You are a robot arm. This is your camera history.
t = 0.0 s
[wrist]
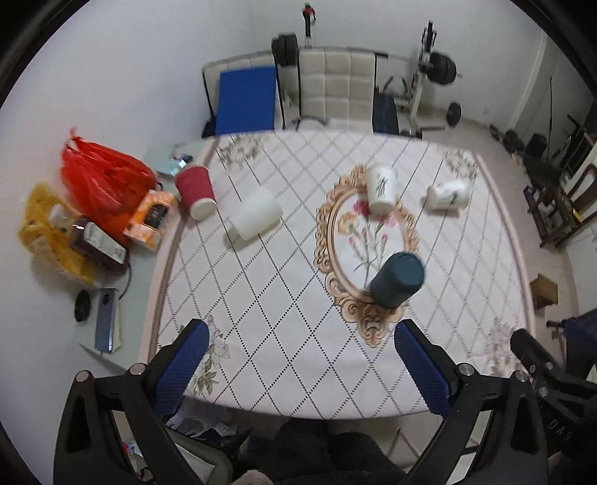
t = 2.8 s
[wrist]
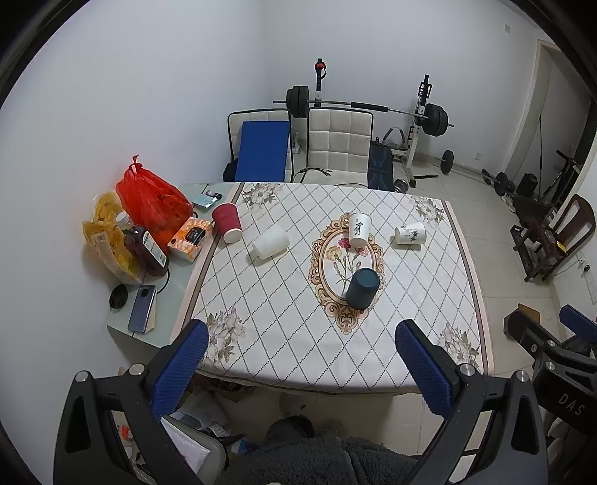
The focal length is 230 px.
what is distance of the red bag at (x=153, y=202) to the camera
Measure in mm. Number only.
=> 607
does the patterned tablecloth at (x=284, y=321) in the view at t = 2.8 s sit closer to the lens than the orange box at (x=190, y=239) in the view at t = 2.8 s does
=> yes
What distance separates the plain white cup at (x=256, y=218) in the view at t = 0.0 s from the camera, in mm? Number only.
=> 416
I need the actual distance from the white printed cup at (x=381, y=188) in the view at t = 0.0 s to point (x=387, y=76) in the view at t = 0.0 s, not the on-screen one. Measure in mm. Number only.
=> 2064
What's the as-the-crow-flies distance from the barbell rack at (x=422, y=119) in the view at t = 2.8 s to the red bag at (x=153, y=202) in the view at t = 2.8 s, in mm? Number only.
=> 2211
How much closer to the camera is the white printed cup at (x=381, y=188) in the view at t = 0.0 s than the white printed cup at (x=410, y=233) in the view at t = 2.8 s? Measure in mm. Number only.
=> 213
